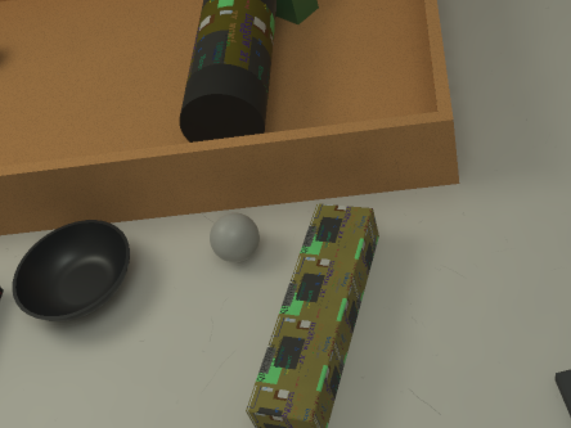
What depth would a depth sensor at the camera report for the bowl at (x=71, y=270)? Use m.
Answer:
approx. 0.685 m
How far away does the point at (x=160, y=40) sit from the point where this was shot? Use m.
Answer:
approx. 0.878 m
Which is at less depth: the point at (x=562, y=318) or the point at (x=98, y=274)?
Answer:
the point at (x=562, y=318)
The box at (x=315, y=327) is less than 1 m from camera, true?
Answer:
yes
